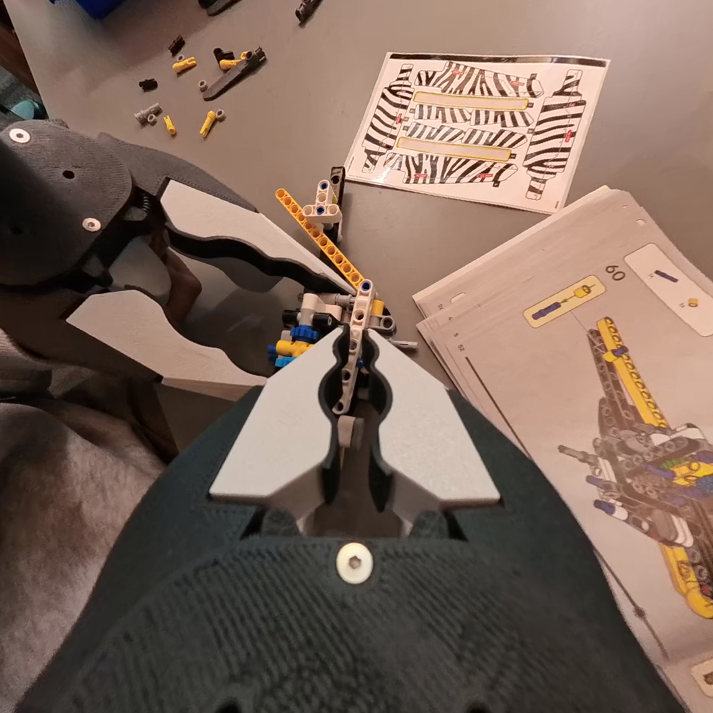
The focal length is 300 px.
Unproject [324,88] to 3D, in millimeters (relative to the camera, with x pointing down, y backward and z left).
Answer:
(-208, -231, 25)

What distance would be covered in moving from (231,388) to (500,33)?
289mm

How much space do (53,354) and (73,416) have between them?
0.189 m

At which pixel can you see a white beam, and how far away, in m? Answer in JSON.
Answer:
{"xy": [360, 308], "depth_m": 0.154}

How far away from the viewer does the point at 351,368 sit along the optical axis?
0.150m

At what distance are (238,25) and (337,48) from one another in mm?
107

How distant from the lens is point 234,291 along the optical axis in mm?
223

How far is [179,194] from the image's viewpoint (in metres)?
0.139

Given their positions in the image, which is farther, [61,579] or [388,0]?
[388,0]

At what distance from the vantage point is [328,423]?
82 mm

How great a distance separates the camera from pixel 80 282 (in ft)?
0.416

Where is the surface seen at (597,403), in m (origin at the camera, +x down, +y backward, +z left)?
(0.024, -0.152, -0.122)

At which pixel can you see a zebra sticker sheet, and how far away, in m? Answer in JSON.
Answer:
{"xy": [474, 127], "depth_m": 0.198}

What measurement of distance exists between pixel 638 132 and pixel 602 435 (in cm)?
17.7

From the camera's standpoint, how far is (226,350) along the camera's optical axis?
0.710ft

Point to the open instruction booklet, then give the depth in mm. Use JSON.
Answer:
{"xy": [578, 386], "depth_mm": 157}

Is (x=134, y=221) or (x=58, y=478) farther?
(x=58, y=478)

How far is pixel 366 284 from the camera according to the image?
0.525 feet

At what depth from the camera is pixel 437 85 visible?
0.685 feet

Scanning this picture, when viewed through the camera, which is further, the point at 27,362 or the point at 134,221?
the point at 27,362
